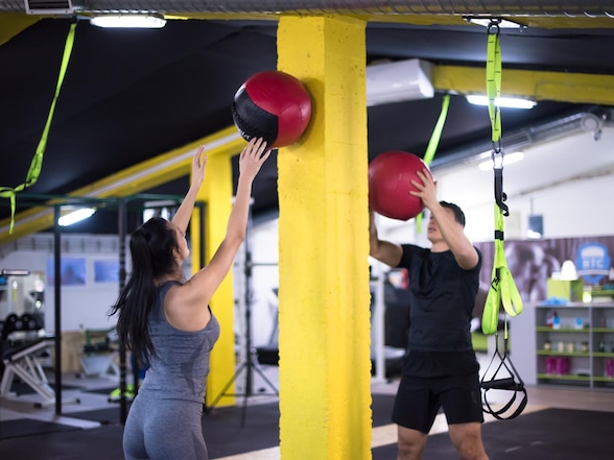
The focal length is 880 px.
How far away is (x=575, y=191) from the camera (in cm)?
1560

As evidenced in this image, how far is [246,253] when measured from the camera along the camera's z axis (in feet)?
29.0

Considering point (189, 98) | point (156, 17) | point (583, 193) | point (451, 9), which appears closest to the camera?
point (451, 9)

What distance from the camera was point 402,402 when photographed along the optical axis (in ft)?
12.9

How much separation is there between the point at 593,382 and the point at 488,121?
10.8 feet

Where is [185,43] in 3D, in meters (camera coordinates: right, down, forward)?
(-0.96, -1.47, 6.91)

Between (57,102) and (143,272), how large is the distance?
216 inches

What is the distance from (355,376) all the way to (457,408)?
2.04ft

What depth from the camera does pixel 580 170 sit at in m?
15.1

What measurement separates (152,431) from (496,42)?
7.44 ft

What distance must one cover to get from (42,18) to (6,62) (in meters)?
1.14

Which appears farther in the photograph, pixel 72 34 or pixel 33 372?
pixel 33 372

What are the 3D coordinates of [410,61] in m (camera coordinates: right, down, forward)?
(0.87, -1.41, 7.34)

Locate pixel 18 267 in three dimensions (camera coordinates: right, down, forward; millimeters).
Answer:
(-4336, 564, 13128)

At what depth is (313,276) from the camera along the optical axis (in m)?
4.16

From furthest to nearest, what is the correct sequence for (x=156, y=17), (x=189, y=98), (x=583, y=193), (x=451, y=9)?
(x=583, y=193)
(x=189, y=98)
(x=156, y=17)
(x=451, y=9)

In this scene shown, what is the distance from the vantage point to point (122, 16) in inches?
181

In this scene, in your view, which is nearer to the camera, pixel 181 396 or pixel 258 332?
pixel 181 396

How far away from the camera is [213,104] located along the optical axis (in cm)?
864

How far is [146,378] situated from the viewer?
9.16 ft

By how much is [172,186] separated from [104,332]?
2.50 metres

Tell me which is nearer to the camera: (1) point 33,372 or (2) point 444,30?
(2) point 444,30

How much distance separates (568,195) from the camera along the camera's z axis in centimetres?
1570
